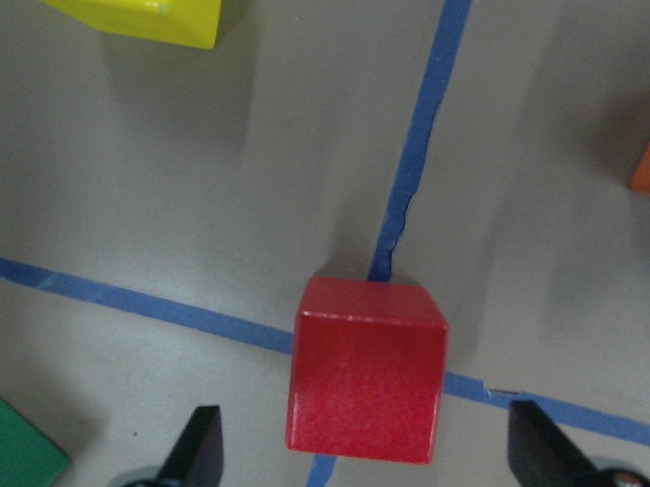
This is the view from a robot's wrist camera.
What does the red block at 371,339 measure across?
Answer:
The red block at 371,339 has a width of 0.048m.
How far away does the red block at 371,339 sit from the point where this was shot?
Answer:
The distance between the lens and the red block at 371,339 is 0.150m.
